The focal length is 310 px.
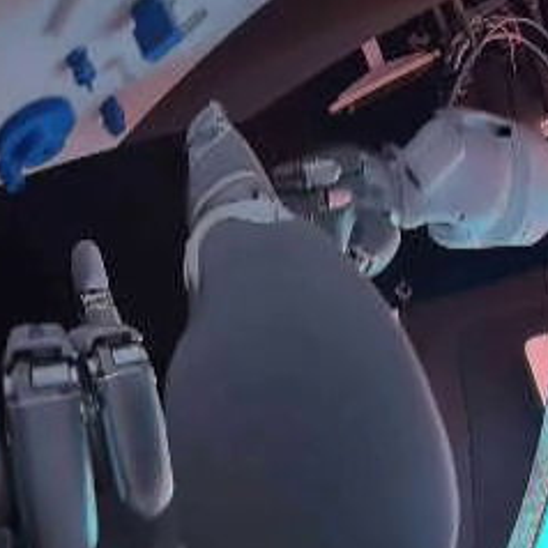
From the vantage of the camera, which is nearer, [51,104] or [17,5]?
[17,5]

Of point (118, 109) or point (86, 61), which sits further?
point (118, 109)

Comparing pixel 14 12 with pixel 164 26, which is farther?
pixel 164 26

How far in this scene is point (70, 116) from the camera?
0.558 ft

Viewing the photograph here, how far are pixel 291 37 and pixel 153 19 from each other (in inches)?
9.80

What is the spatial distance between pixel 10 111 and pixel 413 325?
2.81 m

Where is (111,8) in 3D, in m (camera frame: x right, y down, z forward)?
(-0.070, -0.106, 0.116)

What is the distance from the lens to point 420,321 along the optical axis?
2564mm

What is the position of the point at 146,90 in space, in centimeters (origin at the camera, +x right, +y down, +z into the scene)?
(-10.7, -13.4, 24.5)

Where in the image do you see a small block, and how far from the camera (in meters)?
(160, 24), 0.124 meters

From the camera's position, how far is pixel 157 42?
12.5 cm

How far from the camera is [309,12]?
0.28 meters

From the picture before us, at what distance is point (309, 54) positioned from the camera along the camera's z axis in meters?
0.43

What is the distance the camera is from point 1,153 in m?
0.14

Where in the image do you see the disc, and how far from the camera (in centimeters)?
(33,141), 15.6 centimeters

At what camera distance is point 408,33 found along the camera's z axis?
47.98 inches

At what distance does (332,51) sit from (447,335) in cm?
240.9

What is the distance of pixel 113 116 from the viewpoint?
0.698 feet

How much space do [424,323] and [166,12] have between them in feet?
9.12
